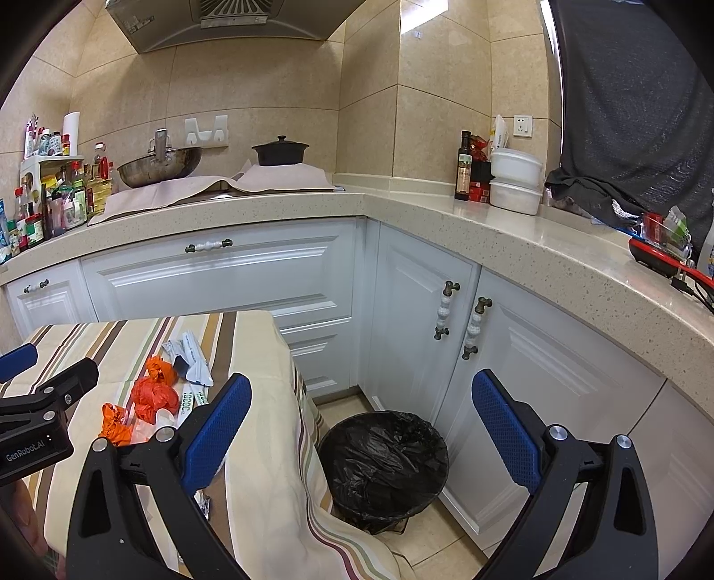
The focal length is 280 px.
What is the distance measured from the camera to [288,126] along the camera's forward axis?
3.220 feet

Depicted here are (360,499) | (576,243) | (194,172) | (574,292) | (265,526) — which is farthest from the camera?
(194,172)

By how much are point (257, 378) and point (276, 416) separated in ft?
0.257

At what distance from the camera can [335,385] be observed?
37.92 inches

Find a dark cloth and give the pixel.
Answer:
(634,111)

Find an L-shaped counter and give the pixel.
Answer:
[446,214]

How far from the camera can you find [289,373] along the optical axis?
15.60 inches

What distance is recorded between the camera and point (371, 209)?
25.77 inches

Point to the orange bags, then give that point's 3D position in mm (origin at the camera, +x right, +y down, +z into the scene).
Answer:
(154, 395), at (-253, 117, 251)

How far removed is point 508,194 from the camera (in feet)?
2.288

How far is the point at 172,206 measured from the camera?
1.647 ft

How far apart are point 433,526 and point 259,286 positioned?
0.861 metres

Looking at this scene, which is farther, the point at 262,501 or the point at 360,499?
the point at 360,499

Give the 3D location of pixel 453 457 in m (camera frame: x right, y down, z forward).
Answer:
(0.213, 0.362, 0.531)

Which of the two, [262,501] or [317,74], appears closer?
[262,501]

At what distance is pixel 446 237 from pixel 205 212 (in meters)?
0.508

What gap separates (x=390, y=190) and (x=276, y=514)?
0.811 metres

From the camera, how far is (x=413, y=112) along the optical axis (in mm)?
702

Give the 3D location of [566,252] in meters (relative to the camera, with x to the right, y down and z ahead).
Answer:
(0.247, -0.057, 0.259)

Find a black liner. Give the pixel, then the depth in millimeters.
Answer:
(384, 460), 545 millimeters

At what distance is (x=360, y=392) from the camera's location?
1.064 meters
